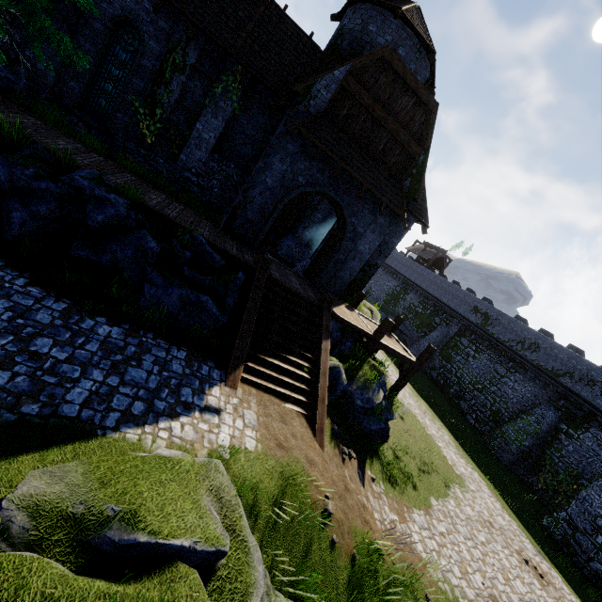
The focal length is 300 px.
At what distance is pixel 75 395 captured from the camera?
5.09m

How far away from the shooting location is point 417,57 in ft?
46.6

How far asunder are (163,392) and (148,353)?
1.19 metres

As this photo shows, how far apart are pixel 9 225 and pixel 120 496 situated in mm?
7088

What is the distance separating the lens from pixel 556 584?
1324 cm

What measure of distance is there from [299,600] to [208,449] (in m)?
3.27

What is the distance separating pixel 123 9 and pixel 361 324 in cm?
1539

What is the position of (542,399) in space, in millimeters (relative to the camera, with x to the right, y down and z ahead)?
(20202, 8230, 25203)

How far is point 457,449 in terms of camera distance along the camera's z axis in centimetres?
2005

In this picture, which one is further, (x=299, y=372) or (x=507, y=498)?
(x=507, y=498)

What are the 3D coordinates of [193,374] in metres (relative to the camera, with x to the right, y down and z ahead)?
(-2.60, 1.79, 7.28)

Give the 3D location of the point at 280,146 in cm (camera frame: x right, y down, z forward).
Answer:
(-78, -594, 1155)

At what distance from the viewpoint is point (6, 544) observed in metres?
3.19

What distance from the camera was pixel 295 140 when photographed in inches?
456

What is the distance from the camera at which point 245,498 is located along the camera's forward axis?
560 cm

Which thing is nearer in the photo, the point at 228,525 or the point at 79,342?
the point at 228,525

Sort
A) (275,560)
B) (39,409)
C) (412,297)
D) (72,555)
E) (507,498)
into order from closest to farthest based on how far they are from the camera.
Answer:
(72,555)
(39,409)
(275,560)
(507,498)
(412,297)

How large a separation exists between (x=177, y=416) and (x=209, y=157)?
1190 cm

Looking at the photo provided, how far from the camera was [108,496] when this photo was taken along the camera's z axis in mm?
3799

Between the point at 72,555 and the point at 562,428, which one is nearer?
the point at 72,555

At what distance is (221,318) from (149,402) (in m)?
3.38

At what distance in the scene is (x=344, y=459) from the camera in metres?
9.36

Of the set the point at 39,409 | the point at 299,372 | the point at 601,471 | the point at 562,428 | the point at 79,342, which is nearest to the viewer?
the point at 39,409
